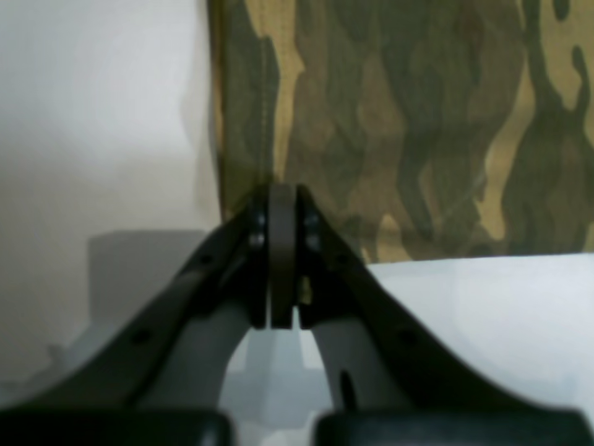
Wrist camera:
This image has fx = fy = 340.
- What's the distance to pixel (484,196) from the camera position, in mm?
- around 143mm
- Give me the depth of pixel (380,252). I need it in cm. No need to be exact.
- around 14cm
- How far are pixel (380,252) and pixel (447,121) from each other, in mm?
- around 59mm
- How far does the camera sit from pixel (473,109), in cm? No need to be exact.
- around 14cm
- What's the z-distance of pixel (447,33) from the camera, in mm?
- around 140mm
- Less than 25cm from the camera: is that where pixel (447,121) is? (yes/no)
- yes
